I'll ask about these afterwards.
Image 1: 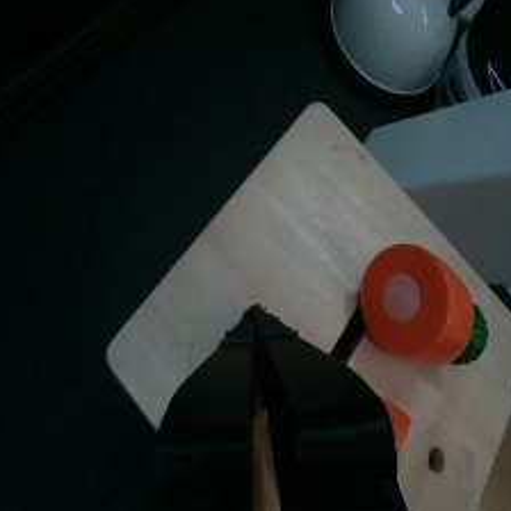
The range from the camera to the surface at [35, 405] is 10 inches.
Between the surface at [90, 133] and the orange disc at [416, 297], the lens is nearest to the orange disc at [416, 297].
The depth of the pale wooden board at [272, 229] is 6 inches.
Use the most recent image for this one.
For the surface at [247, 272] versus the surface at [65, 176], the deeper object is the surface at [65, 176].
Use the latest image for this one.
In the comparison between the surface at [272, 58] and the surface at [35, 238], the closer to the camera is the surface at [35, 238].
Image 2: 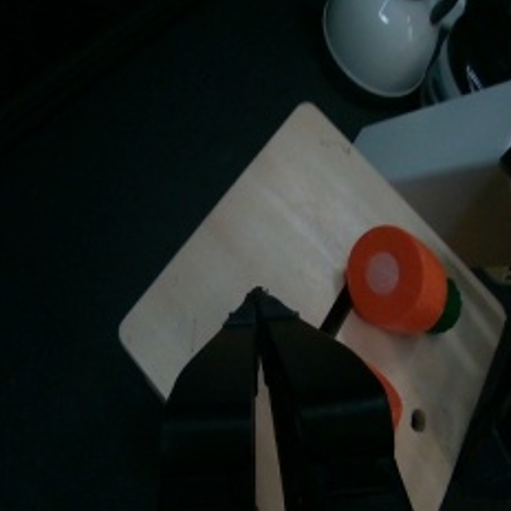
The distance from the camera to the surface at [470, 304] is 7 inches.
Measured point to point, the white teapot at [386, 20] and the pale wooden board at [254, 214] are 10 inches apart.
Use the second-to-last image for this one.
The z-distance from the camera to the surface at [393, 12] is 13 inches.
